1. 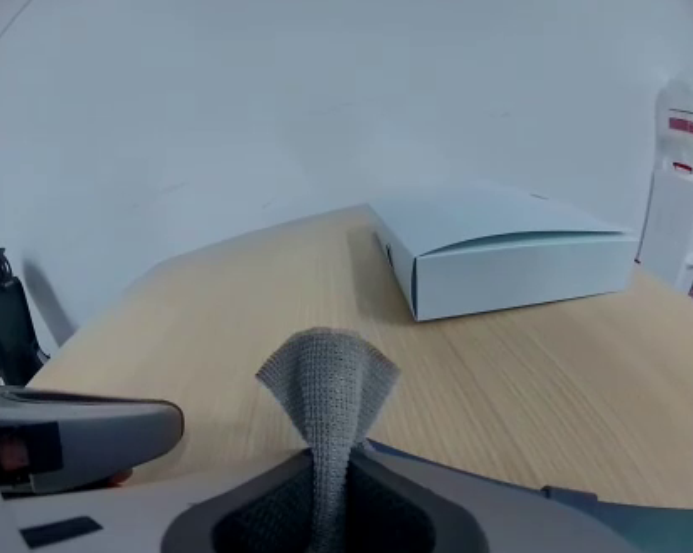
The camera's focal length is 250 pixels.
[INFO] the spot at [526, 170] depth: 80.1 cm
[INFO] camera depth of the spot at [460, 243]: 18.2 cm
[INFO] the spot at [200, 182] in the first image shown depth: 75.8 cm
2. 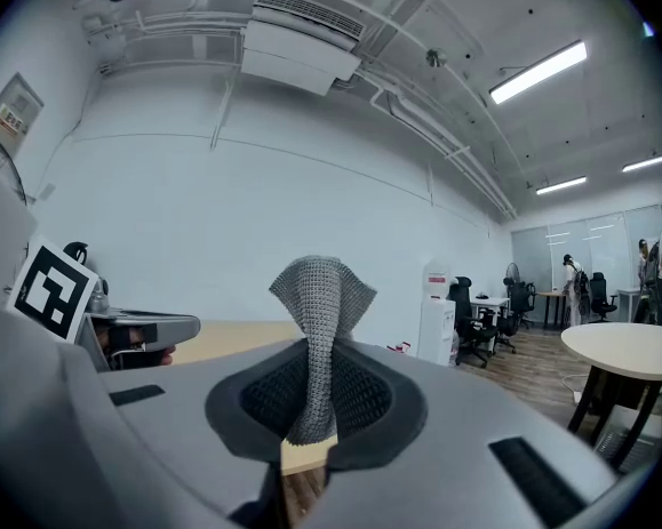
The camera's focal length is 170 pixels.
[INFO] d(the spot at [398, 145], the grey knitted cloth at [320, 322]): 263.9 cm
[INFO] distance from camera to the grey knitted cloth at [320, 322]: 9.9 cm
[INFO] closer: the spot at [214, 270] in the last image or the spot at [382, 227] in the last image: The spot at [214, 270] in the last image
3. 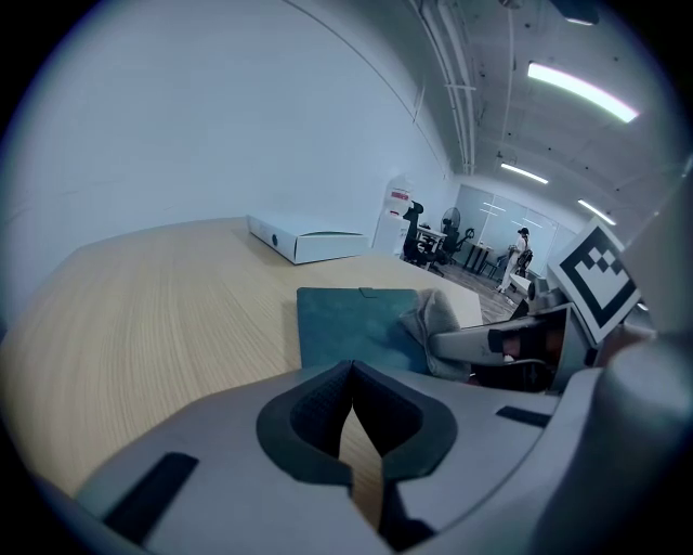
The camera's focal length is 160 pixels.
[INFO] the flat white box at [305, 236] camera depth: 30.5 cm
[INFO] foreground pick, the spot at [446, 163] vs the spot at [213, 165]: The spot at [213, 165]
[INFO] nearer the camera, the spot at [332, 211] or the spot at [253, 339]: The spot at [253, 339]
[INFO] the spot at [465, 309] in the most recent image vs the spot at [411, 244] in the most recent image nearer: The spot at [465, 309] in the most recent image
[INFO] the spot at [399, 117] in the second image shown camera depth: 139.6 cm
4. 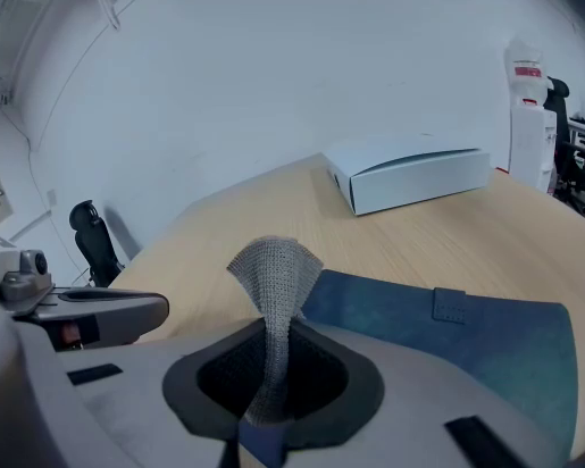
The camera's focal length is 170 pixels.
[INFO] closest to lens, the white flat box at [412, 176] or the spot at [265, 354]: The spot at [265, 354]
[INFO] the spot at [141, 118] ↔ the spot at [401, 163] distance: 124.5 cm
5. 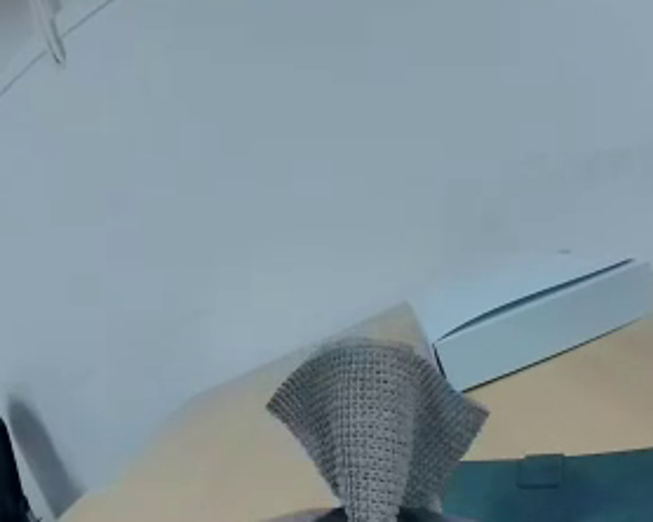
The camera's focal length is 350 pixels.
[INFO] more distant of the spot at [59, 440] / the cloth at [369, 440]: The spot at [59, 440]
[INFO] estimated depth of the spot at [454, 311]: 36.4 cm
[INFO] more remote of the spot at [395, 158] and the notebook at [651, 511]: The spot at [395, 158]
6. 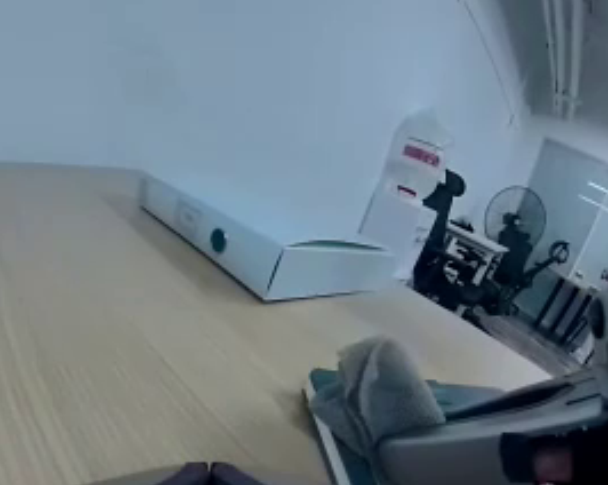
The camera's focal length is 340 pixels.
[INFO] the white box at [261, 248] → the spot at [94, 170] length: 53.5 cm
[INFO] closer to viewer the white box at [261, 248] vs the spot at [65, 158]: The white box at [261, 248]
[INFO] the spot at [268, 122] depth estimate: 114.3 cm
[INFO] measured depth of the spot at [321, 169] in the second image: 146.0 cm
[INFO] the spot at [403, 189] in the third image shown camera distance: 158.8 cm
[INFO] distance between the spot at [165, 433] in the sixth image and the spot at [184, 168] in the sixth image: 91.1 cm
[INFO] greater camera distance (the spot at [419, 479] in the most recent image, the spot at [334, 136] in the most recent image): The spot at [334, 136] in the most recent image
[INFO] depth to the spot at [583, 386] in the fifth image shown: 22.5 cm
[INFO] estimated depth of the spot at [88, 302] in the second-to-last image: 114.2 cm
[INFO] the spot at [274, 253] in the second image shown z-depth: 124.7 cm
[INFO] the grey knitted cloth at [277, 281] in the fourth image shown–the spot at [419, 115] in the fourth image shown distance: 107.9 cm
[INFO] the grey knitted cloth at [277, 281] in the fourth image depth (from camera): 10.1 cm
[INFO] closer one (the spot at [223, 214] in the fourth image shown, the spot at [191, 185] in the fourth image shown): The spot at [223, 214] in the fourth image shown
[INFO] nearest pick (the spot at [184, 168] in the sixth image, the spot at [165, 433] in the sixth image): The spot at [165, 433] in the sixth image
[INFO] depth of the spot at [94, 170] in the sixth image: 64.2 cm
